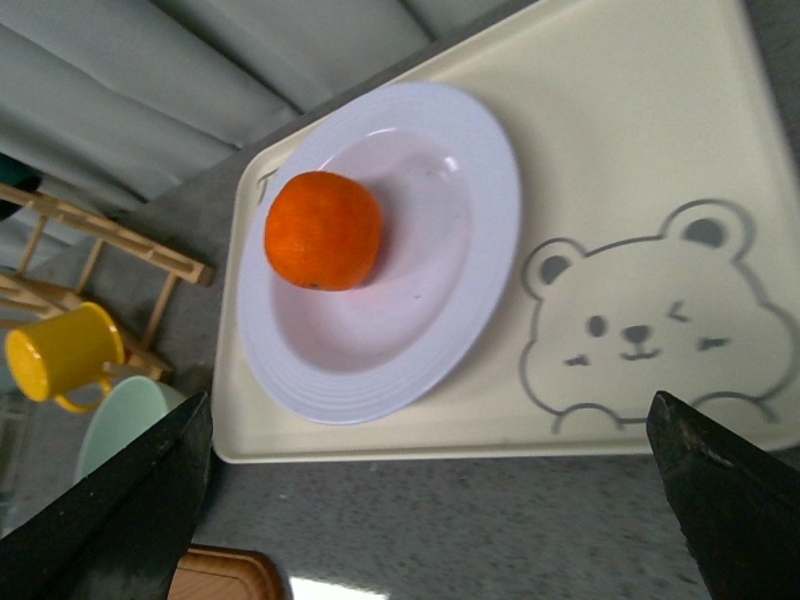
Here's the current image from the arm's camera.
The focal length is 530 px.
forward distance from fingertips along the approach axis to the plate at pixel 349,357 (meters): 0.20
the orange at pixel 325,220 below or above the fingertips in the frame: above
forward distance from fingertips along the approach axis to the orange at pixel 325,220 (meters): 0.21
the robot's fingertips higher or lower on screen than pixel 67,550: higher
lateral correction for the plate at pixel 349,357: left
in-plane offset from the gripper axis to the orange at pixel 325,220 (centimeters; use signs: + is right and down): [-4, 5]
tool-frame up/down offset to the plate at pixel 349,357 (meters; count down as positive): 0.14
